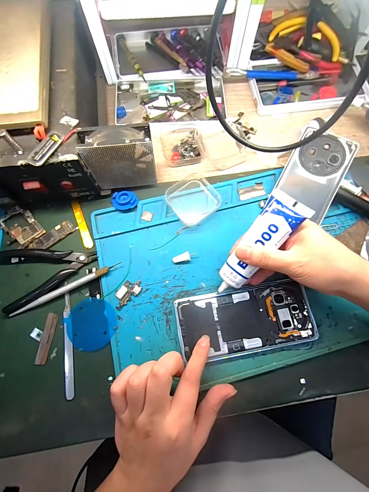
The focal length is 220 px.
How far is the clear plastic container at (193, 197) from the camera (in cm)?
30.1
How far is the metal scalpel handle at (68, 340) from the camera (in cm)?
25.7
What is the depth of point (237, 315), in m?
0.258
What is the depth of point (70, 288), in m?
0.266
